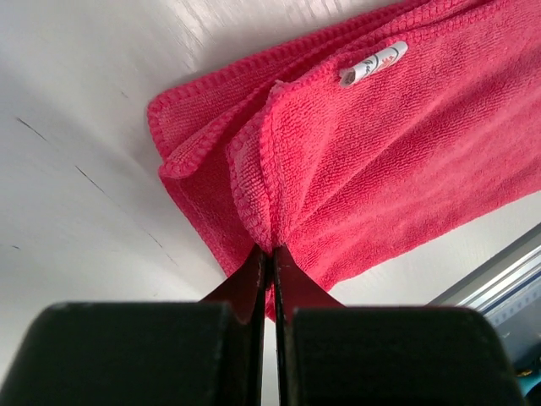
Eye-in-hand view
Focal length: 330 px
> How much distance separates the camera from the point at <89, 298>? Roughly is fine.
Roughly 17 cm.
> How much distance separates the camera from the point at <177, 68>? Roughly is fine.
Roughly 12 cm.
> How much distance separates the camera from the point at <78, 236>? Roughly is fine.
Roughly 15 cm.
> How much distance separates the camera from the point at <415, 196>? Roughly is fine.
Roughly 18 cm.
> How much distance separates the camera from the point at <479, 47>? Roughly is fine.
Roughly 14 cm.
